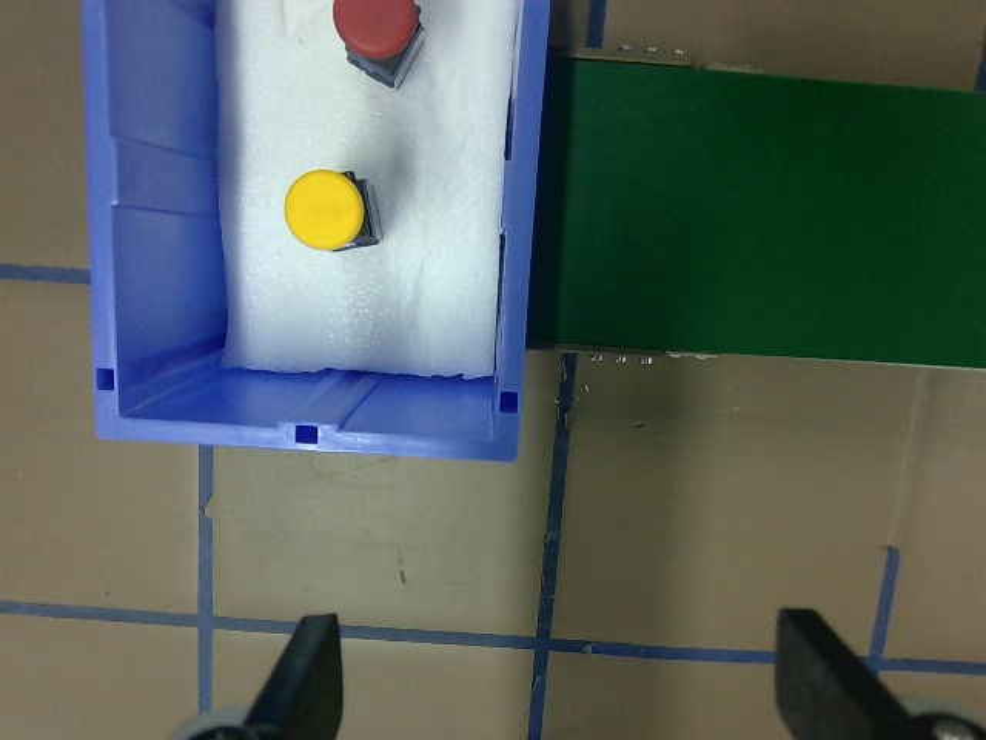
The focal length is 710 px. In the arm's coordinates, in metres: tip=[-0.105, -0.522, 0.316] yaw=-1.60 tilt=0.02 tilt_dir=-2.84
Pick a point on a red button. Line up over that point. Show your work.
Red button: pixel (375, 30)
Where the gripper would land: (523, 444)
Offset right in the image ≈ -0.066 m
Offset up in the image ≈ 0.193 m
Image right, in the arm's axes = (cos(yaw), sin(yaw)) = (cos(-1.60), sin(-1.60)) = (-0.029, -1.000)
Image up, in the arm's axes = (-sin(yaw), cos(yaw)) = (1.000, -0.029)
Move = offset right × image right + offset up × image up = -0.066 × (-0.029, -1.000) + 0.193 × (1.000, -0.029) = (0.195, 0.060) m
New position = tip + move = (-0.105, -0.522) + (0.195, 0.060) = (0.090, -0.462) m
Length of the move = √(0.195² + 0.060²) = 0.204 m
Already lined up (within 0.02 m)? 0.204 ≥ 0.02, so no
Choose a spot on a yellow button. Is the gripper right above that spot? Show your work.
Yellow button: pixel (324, 204)
Where the gripper would land: (523, 444)
Offset right in the image ≈ -0.093 m
Offset up in the image ≈ 0.114 m
Image right, in the arm's axes = (cos(yaw), sin(yaw)) = (cos(-1.60), sin(-1.60)) = (-0.029, -1.000)
Image up, in the arm's axes = (-sin(yaw), cos(yaw)) = (1.000, -0.029)
Move = offset right × image right + offset up × image up = -0.093 × (-0.029, -1.000) + 0.114 × (1.000, -0.029) = (0.117, 0.090) m
New position = tip + move = (-0.105, -0.522) + (0.117, 0.090) = (0.012, -0.432) m
Length of the move = √(0.117² + 0.090²) = 0.148 m
Lined up (within 0.02 m)? 0.148 ≥ 0.02, so no
